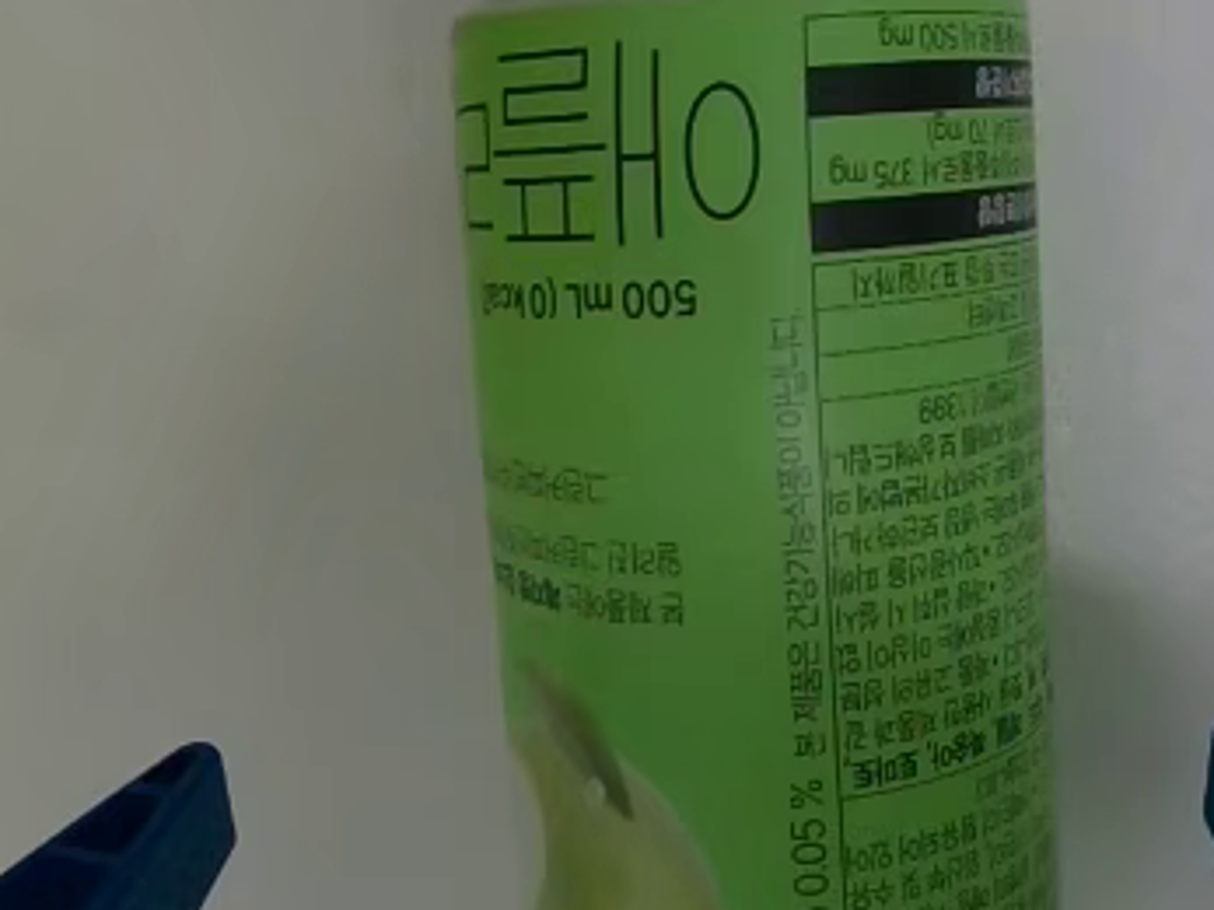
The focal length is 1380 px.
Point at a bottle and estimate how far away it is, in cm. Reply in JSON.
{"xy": [753, 309], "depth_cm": 12.5}
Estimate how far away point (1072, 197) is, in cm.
17.7
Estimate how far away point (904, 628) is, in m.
0.130
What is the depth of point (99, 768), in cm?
21.7
